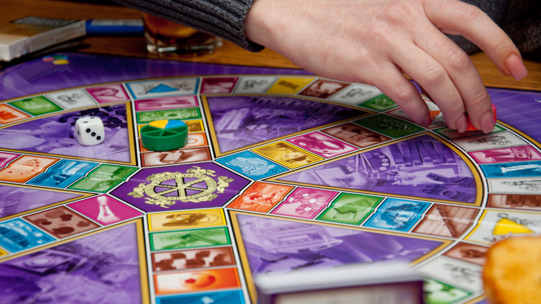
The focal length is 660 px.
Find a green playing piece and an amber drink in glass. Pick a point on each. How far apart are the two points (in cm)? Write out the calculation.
Green playing piece: pixel (164, 138), depth ≈ 38.8 cm
Amber drink in glass: pixel (176, 38), depth ≈ 56.4 cm
Difference across the image ≈ 9.1 cm
Depth difference = 56.4 - 38.8 = 17.6 cm
Total distance = √(difference across the image² + depth difference²) = √(9.1² + 17.6²) = 19.8 cm
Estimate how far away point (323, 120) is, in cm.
43.8
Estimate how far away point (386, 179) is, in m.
0.352
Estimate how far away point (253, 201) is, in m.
0.335
